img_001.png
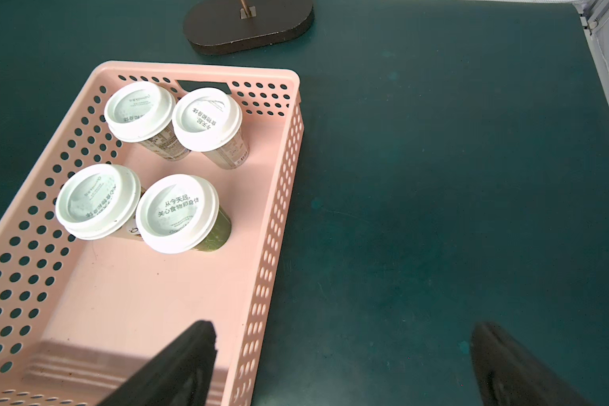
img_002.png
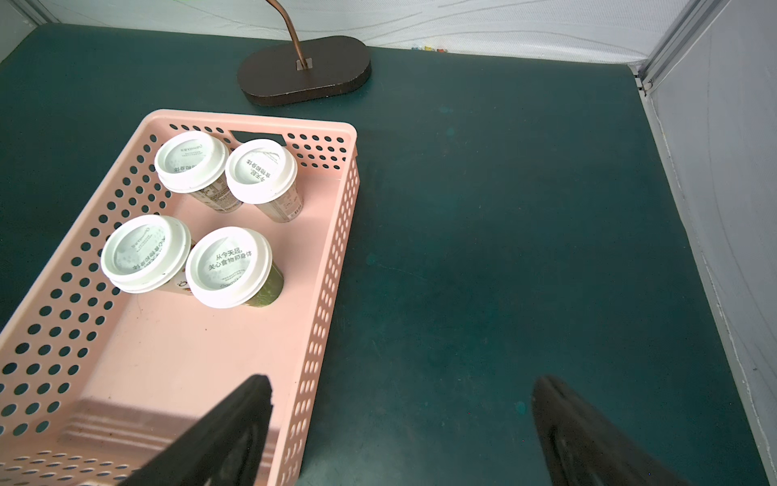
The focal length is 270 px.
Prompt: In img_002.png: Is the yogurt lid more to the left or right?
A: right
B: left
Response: B

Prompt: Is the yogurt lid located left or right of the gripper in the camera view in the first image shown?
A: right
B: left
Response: B

